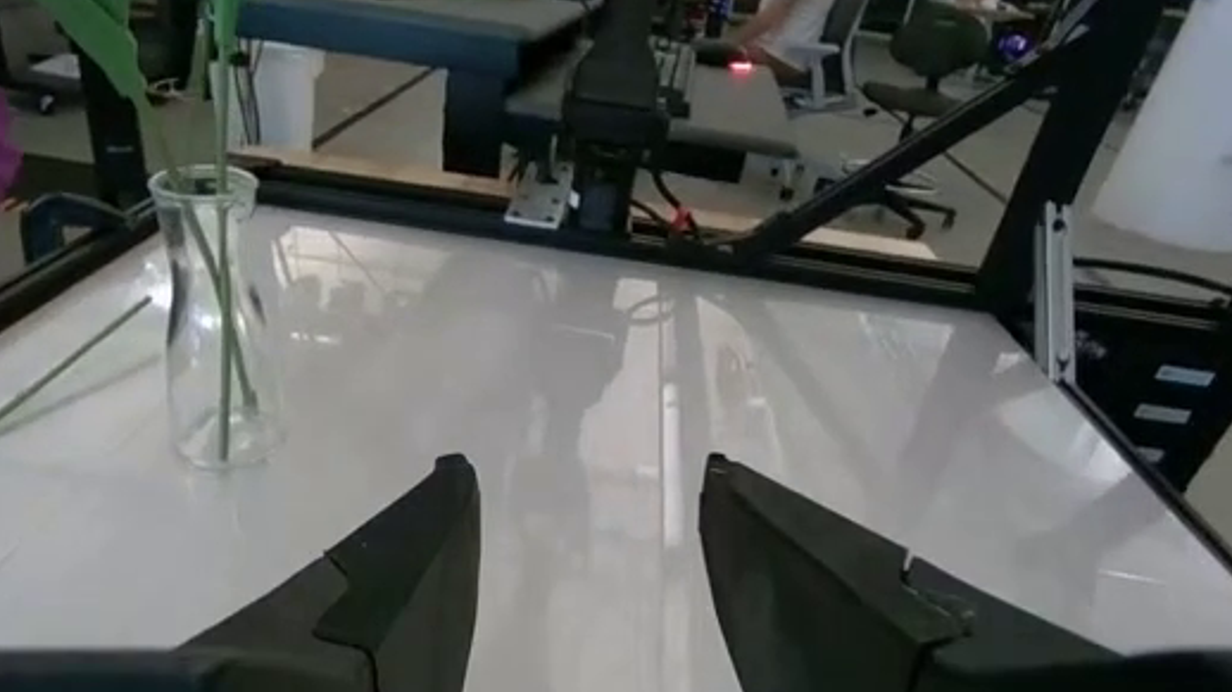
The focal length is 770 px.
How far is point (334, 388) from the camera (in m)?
0.47
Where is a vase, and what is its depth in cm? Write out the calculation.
Pixel: (224, 386)
Endpoints: (198, 165), (231, 465)
Apparent span = √((231 - 198)² + (465 - 165)²) = 302 px
Real span ≈ 15.5 cm
Depth = focal length × real span / apparent span = 770 × 15.5 / 302 = 39.5 cm
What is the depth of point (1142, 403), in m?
0.69
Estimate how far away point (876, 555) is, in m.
0.07
